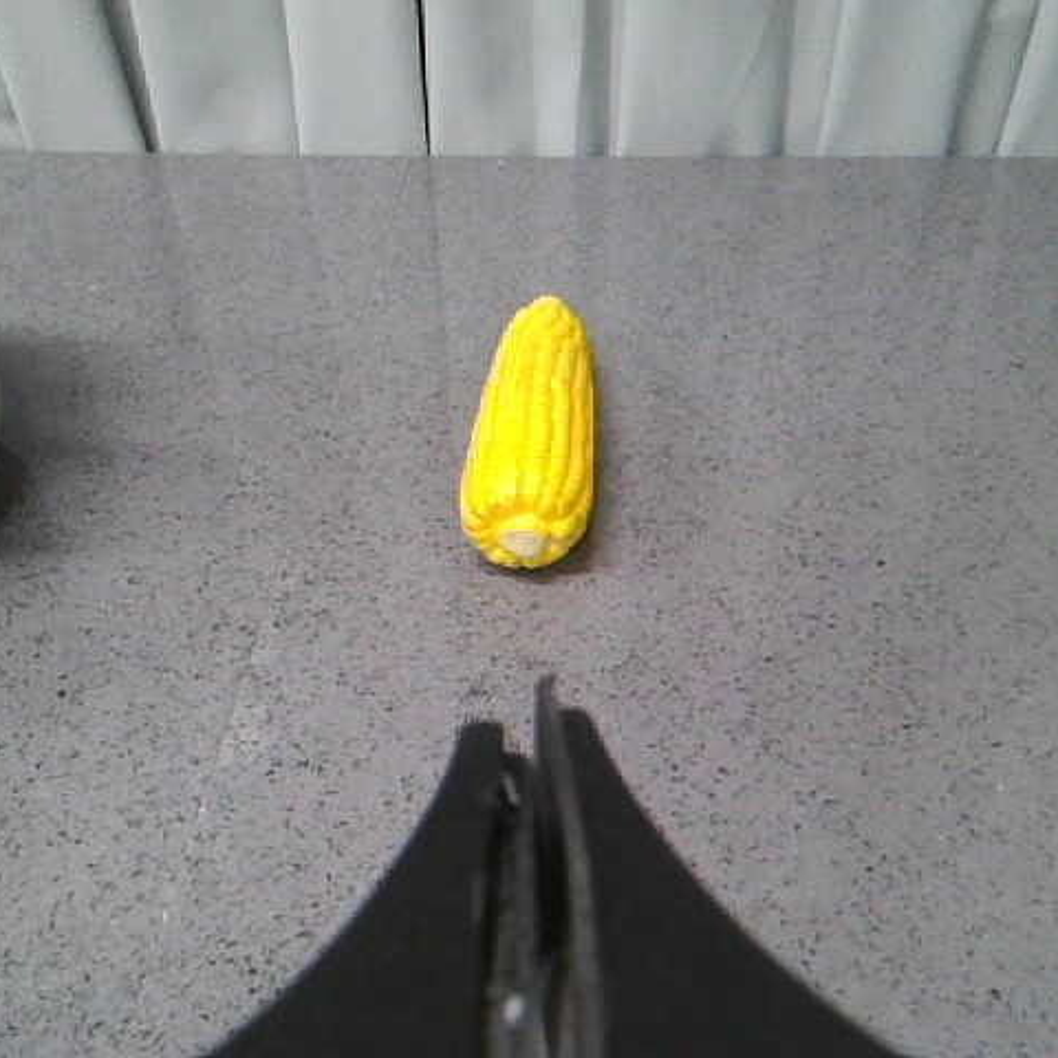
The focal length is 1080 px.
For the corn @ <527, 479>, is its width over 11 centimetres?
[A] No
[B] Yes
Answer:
A
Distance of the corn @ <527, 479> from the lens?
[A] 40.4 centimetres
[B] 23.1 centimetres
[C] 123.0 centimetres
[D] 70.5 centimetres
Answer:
A
